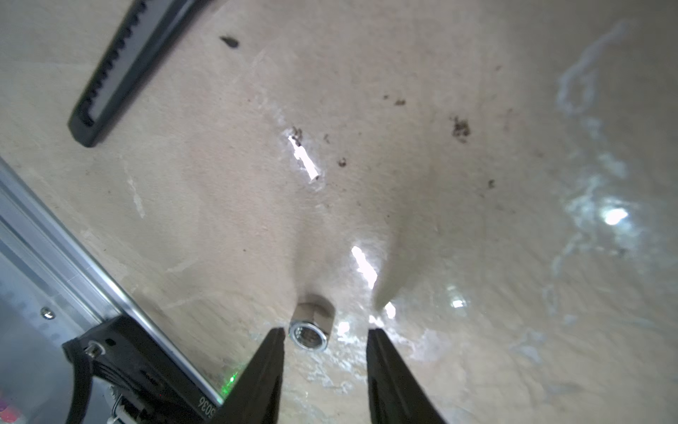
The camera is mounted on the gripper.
Input: When you look at this photo, can you tell me which of the two, the surface at (479, 311) or the surface at (273, 289), is positioned farther away from the camera that took it?
[A] the surface at (479, 311) [B] the surface at (273, 289)
Output: B
Input: When you look at this photo, can you tell me which of the two, the surface at (474, 108) or the surface at (65, 372), is positioned farther away from the camera that took it?
[A] the surface at (474, 108) [B] the surface at (65, 372)
Output: B
Input: When you look at this photo, can you tell me which of the two, the surface at (483, 211) or the surface at (280, 221), is positioned farther away from the camera that took it?
[A] the surface at (280, 221) [B] the surface at (483, 211)
Output: A
